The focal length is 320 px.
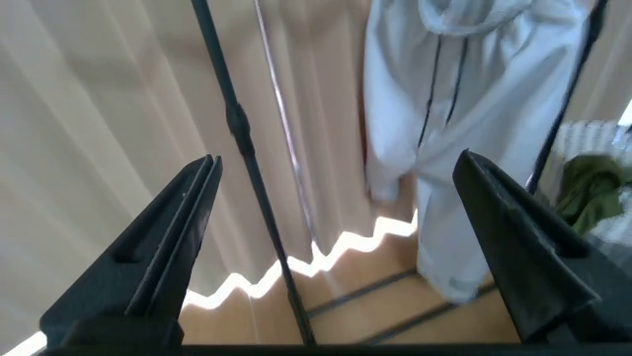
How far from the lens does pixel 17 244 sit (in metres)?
0.766

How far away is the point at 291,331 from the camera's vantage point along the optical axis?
1.001 metres

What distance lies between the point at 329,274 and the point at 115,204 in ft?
2.320

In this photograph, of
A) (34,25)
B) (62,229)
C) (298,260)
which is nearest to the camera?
(34,25)

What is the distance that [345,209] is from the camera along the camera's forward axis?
40.18 inches

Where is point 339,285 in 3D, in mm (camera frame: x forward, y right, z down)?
(1105, 93, 377)

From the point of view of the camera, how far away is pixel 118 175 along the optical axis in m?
0.729

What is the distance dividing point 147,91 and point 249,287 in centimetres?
74.2

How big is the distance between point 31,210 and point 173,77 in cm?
45.7

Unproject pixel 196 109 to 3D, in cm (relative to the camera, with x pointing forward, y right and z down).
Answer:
(70.6, -25.5, -14.6)

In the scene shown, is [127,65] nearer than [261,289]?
Yes

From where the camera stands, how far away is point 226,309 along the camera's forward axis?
3.556ft

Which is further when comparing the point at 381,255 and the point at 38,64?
the point at 381,255

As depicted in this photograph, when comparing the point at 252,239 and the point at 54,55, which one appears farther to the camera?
the point at 252,239

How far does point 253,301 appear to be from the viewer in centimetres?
109.9

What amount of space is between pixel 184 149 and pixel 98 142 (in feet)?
0.556

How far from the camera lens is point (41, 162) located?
2.199 feet

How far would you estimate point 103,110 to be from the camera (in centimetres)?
63.9

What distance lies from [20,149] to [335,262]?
36.56 inches

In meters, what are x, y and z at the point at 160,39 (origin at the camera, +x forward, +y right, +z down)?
(0.607, -0.287, -0.259)

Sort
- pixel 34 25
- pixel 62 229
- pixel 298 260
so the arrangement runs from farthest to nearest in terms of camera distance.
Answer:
pixel 298 260 → pixel 62 229 → pixel 34 25

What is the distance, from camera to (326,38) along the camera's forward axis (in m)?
0.674

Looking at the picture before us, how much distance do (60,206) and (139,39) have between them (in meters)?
0.446
